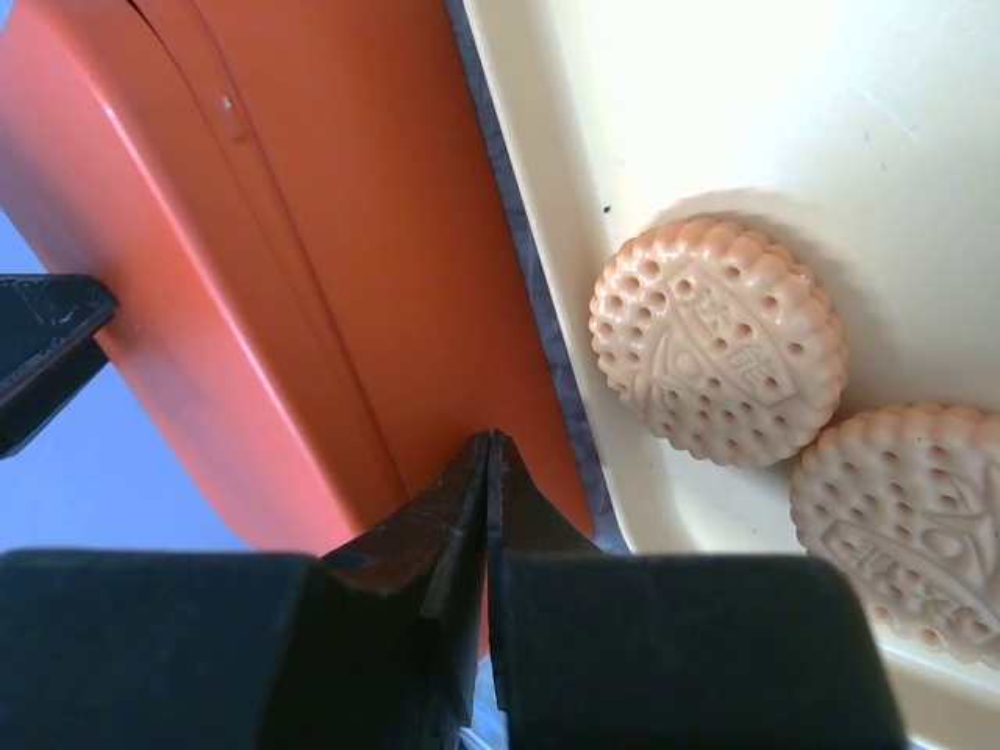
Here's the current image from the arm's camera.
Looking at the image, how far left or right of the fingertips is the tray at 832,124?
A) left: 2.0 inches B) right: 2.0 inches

B)

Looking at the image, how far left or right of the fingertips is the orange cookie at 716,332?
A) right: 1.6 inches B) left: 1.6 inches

A)

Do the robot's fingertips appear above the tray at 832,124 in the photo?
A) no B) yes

A)

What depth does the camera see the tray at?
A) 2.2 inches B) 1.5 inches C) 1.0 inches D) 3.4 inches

D)

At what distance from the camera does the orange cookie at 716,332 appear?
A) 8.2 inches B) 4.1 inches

B)

